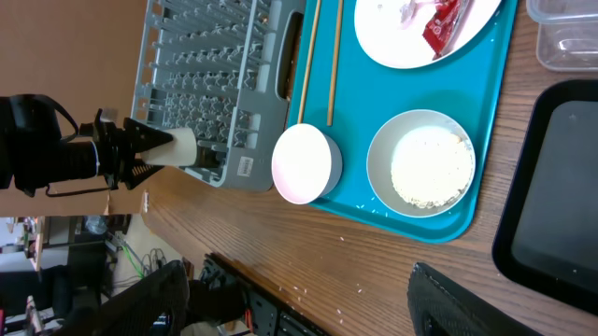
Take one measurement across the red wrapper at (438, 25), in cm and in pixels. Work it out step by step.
Actual size ≈ 2.9 cm
Endpoints: (429, 22), (453, 30)
Size in the image = √((453 − 429)² + (30 − 22)²) = 25 px
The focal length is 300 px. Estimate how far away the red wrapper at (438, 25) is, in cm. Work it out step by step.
Depth = focal length × actual size / size in the image = 300 × 2.9 / 25 = 34.8 cm
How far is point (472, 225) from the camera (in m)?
0.332
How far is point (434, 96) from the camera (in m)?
0.369
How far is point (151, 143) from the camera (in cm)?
49.8
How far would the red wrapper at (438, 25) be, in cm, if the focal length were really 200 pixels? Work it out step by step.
Depth = focal length × actual size / size in the image = 200 × 2.9 / 25 = 23.2 cm
